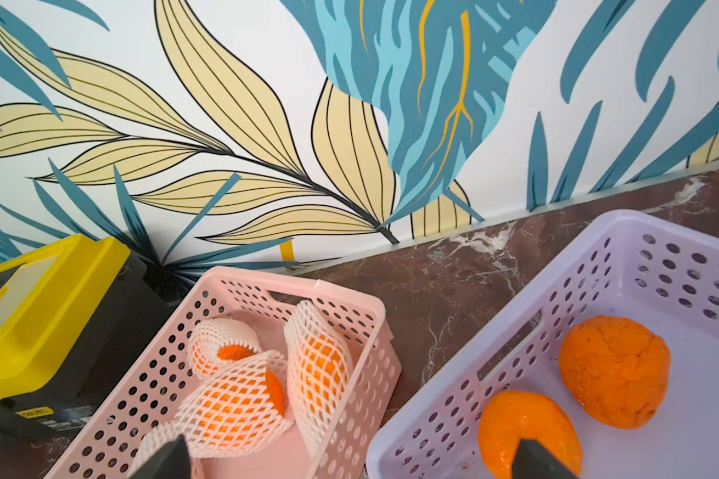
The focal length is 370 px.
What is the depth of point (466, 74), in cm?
35.8
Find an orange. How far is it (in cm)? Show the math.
Position in the image: (614, 360)
Edge pixels: (588, 412), (640, 324)
Size in pixels = √((640 - 588)² + (412 - 324)²) = 102 px
True size ≈ 6.4 cm
Depth = focal length · true size / size in pixels = 370 · 6.4 / 102 = 23.2 cm
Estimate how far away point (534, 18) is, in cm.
32.4
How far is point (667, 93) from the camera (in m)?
0.353
